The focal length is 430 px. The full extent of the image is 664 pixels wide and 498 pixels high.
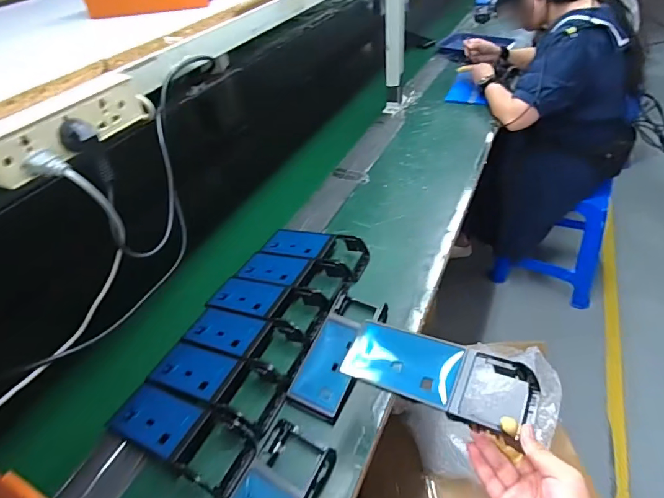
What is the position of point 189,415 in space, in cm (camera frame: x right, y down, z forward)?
(-20.4, 23.3, 62.9)

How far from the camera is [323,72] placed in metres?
2.469

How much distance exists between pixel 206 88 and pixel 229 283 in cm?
126.9

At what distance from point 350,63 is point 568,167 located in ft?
5.349

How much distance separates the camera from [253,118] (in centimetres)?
216.0

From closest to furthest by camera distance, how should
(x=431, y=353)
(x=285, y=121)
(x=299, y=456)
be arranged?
1. (x=431, y=353)
2. (x=299, y=456)
3. (x=285, y=121)

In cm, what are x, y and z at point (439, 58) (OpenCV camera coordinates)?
(45.3, -80.8, 178.5)

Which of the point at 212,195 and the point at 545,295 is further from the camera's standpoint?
the point at 212,195

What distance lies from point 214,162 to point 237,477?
1628mm

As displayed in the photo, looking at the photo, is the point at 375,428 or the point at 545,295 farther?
the point at 545,295

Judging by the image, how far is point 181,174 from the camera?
5.951 feet

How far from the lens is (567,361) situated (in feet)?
5.687

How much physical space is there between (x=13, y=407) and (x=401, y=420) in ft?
2.549

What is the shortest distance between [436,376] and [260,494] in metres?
0.253

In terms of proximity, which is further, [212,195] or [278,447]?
[212,195]

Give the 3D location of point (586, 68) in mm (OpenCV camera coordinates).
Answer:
(683, -488, 1152)

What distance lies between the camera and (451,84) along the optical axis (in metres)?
1.497

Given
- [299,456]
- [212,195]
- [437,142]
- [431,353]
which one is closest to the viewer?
[431,353]

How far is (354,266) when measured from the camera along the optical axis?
0.850 meters

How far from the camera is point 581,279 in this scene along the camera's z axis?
161.5 centimetres

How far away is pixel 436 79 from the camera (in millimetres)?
1548

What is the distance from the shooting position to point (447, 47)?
5.998 ft

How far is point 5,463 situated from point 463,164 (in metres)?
1.035
